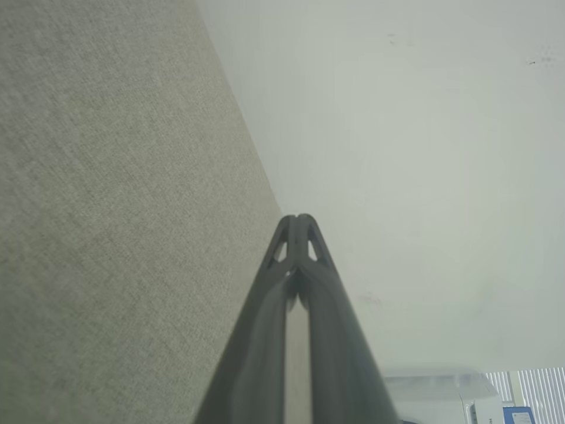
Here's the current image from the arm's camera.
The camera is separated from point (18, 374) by 12.9 cm.
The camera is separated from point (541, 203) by 62.3 cm.
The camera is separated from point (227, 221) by 29.9 cm.
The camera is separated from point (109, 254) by 17.5 cm.
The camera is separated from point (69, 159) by 15.9 cm.
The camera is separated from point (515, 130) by 53.8 cm.
